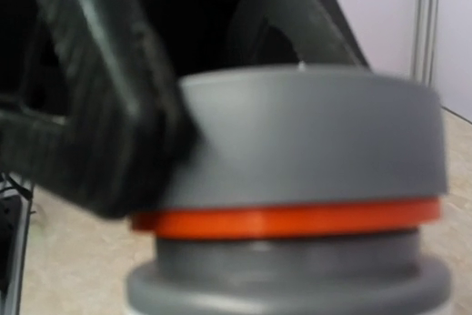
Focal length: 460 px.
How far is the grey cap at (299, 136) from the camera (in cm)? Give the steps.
Actual size ~ 1.5 cm
Edge pixels: (296, 69), (302, 203)
Size in the image = sqrt((302 - 296)**2 + (203 - 69)**2) = 134 px
Depth = focal length * actual size / size in the image = 460 * 1.5 / 134 = 5.1 cm
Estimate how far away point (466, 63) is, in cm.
79.6
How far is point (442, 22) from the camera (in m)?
0.824
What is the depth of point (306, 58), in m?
0.106
